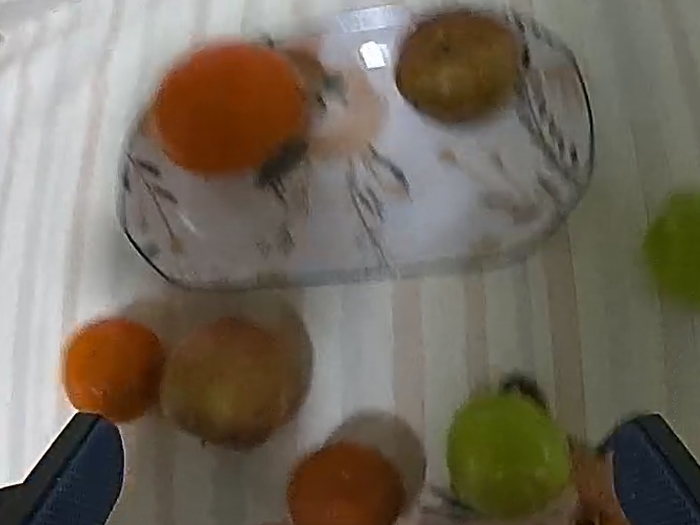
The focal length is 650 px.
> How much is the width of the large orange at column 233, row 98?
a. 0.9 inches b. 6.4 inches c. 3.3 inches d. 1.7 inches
c. 3.3 inches
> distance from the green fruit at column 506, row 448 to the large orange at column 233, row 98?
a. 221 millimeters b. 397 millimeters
a. 221 millimeters
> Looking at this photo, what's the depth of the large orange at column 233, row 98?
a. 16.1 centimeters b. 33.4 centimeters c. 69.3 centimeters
b. 33.4 centimeters
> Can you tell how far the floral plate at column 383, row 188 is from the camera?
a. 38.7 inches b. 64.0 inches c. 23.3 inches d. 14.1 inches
d. 14.1 inches
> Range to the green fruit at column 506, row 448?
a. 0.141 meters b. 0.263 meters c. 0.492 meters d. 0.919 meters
b. 0.263 meters
